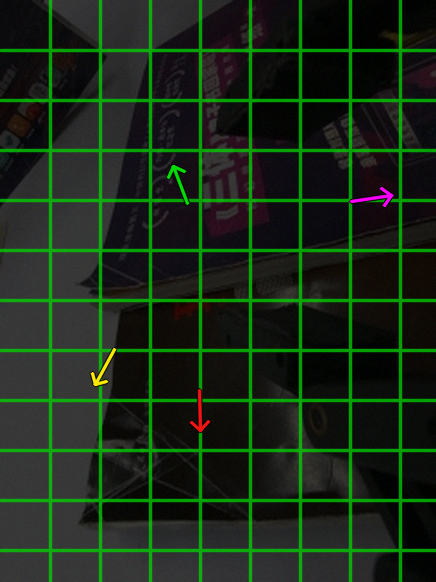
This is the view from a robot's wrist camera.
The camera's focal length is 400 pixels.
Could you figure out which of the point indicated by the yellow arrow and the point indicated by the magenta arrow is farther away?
point indicated by the yellow arrow

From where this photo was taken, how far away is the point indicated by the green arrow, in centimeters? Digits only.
19.3

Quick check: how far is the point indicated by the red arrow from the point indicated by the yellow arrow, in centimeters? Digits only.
6.4

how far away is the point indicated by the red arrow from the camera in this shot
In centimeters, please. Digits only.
13.1

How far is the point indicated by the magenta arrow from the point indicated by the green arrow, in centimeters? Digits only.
10.8

